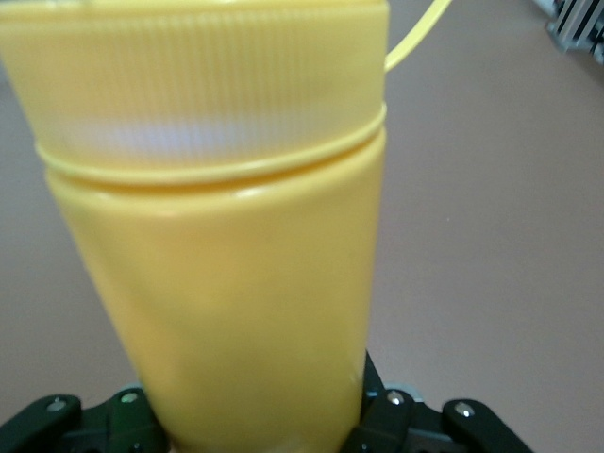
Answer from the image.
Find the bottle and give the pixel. 226,255
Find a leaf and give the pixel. I can't see the leaf here.
